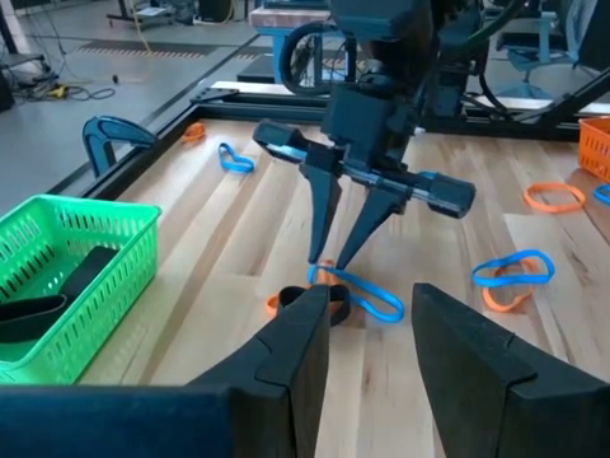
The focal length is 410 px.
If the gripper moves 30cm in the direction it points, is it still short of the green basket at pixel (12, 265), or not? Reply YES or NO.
NO.
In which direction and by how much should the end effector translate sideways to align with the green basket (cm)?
Left 25.7cm.
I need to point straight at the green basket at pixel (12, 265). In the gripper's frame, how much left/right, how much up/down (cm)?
Left 25.7cm and down 7.3cm.
